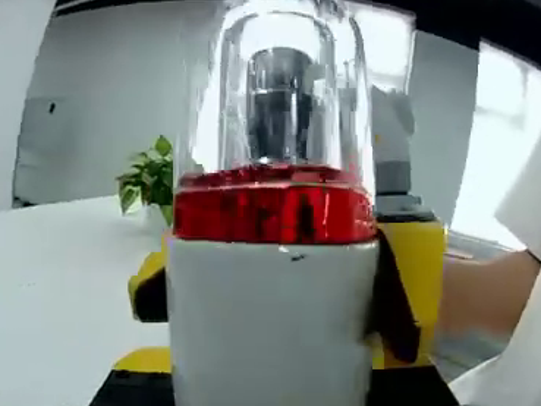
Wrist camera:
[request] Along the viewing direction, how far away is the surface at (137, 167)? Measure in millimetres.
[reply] The camera is 1107 millimetres from the surface at (137, 167).
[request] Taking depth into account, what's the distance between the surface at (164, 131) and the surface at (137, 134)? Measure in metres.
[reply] It comes to 0.28 metres.
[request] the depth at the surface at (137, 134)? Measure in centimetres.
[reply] It's about 256 centimetres away.
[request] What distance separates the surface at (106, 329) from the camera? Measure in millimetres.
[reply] Looks like 508 millimetres.
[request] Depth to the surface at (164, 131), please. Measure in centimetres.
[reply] Its depth is about 255 centimetres.
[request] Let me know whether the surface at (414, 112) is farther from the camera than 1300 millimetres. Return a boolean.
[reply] true
